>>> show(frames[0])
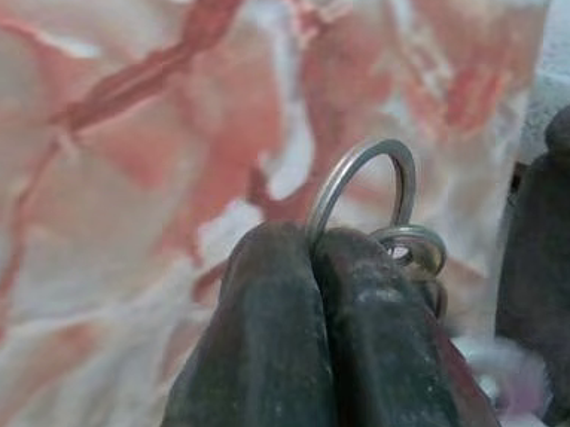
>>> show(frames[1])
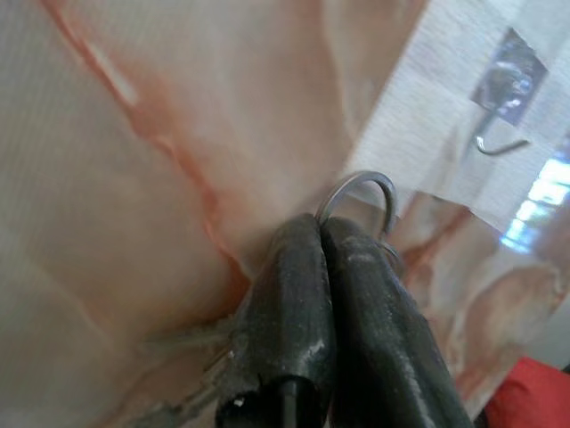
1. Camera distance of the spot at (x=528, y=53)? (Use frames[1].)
Around 12.7 centimetres.
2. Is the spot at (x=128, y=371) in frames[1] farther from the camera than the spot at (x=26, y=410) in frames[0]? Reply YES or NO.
NO.
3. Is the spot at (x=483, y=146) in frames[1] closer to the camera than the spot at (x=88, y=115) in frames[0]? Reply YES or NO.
YES.
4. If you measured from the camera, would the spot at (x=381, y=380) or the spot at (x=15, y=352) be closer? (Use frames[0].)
The spot at (x=381, y=380).
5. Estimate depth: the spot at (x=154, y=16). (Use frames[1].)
Around 7.0 centimetres.
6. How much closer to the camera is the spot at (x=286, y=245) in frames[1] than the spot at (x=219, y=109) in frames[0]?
12.7 centimetres.
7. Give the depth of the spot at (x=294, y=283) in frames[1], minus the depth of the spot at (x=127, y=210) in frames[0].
-13.6 centimetres.
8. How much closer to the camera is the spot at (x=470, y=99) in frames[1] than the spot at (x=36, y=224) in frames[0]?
5.6 centimetres.
